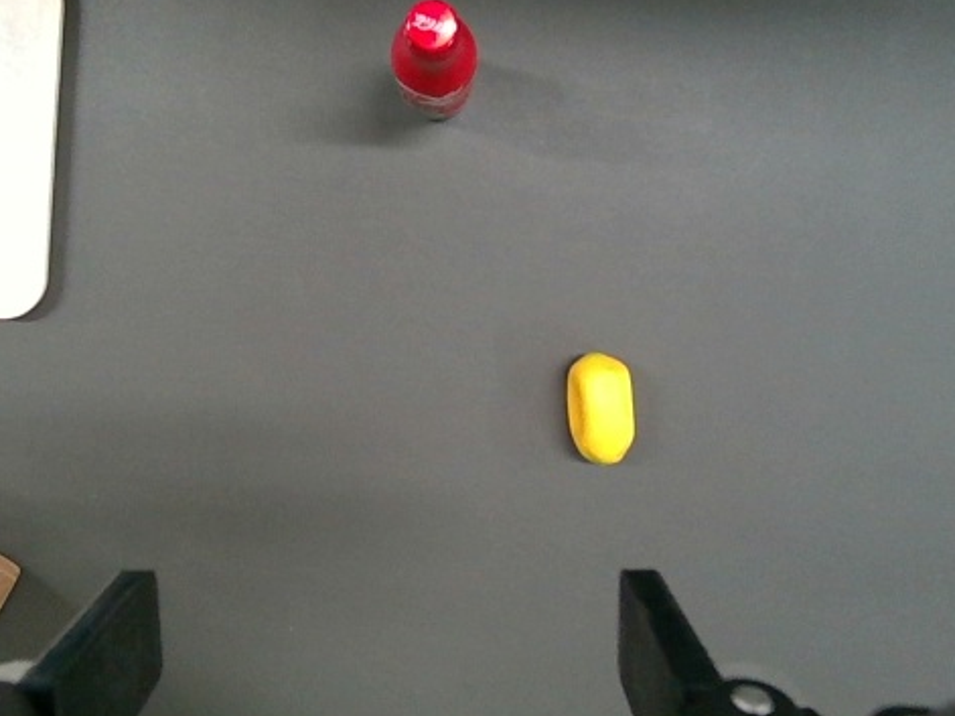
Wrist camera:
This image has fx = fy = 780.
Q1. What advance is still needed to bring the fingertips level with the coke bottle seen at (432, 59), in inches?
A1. around 10.7 in

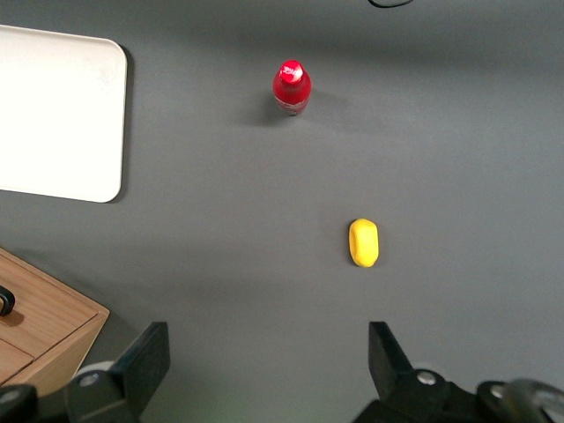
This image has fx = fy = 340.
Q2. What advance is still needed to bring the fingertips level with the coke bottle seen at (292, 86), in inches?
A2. around 10.3 in

